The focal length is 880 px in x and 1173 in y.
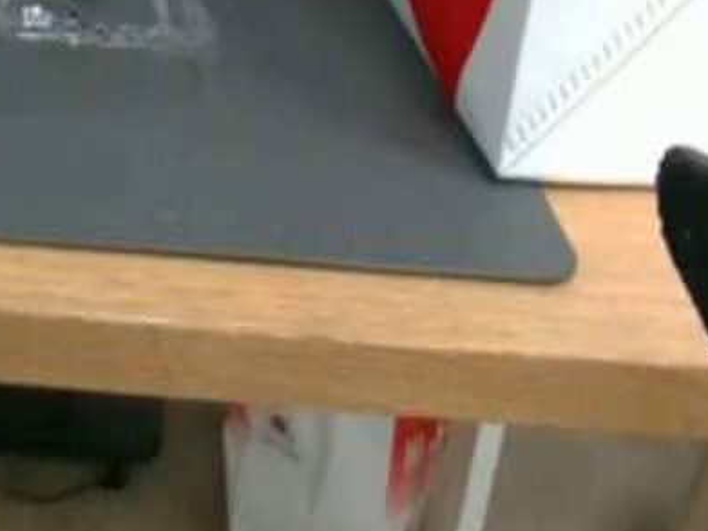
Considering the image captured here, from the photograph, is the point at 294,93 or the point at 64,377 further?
the point at 294,93

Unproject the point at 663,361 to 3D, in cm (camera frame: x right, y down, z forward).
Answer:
(9.4, 2.1, 29.6)

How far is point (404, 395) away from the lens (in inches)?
11.22

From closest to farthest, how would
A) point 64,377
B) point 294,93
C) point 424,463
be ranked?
point 64,377 → point 294,93 → point 424,463

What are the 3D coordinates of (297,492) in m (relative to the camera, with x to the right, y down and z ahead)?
(-0.077, 0.214, 1.147)

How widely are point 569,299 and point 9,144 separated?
0.210m

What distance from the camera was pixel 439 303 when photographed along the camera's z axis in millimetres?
299

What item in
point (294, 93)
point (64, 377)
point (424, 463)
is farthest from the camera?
point (424, 463)

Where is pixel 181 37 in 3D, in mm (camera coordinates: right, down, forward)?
(-78, -76, 385)

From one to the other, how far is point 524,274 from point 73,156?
0.169 meters

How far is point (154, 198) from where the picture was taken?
315mm

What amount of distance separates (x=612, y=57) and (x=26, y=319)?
0.745 ft

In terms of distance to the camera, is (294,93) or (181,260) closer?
(181,260)

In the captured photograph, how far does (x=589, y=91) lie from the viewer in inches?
13.80

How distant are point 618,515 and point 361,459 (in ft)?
1.695

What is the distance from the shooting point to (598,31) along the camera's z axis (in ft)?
1.117

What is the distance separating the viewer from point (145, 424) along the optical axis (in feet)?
4.172

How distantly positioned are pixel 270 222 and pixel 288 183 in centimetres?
2.4

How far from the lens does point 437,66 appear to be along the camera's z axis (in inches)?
15.91

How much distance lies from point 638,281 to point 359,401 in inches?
4.33

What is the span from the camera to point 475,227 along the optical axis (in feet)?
1.095

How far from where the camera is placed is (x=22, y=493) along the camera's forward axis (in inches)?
47.83
